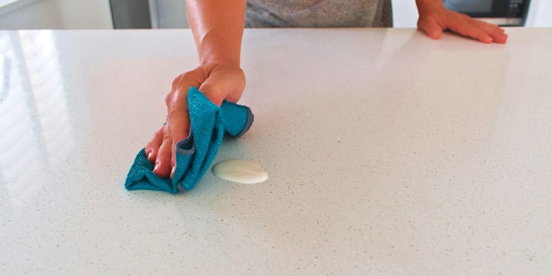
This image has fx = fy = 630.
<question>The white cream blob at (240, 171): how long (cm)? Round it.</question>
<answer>8 centimetres</answer>
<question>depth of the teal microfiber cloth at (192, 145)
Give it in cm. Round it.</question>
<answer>82 centimetres</answer>
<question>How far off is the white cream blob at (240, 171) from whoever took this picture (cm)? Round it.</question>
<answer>86 centimetres</answer>
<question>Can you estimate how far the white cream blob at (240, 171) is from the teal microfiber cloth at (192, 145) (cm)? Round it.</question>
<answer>8 centimetres</answer>
